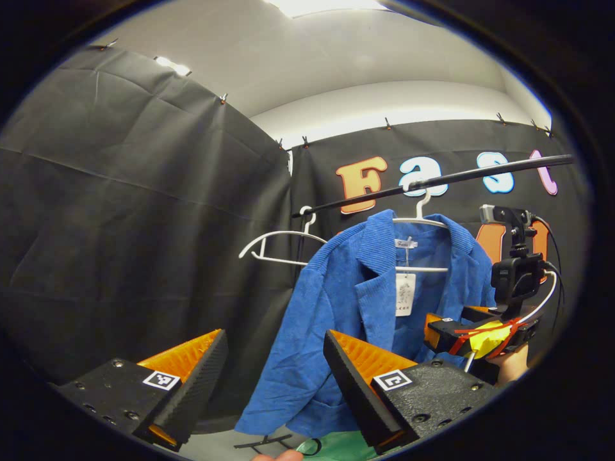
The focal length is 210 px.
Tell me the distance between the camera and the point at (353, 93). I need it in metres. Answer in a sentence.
The camera is separated from the point at (353, 93) by 1.891 metres.

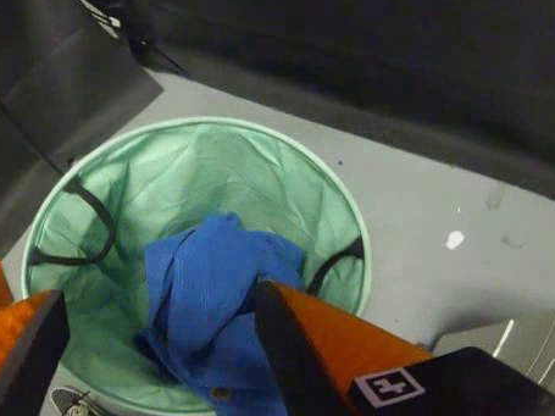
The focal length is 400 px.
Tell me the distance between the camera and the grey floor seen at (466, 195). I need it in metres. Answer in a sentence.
The camera is separated from the grey floor seen at (466, 195) by 0.857 metres.

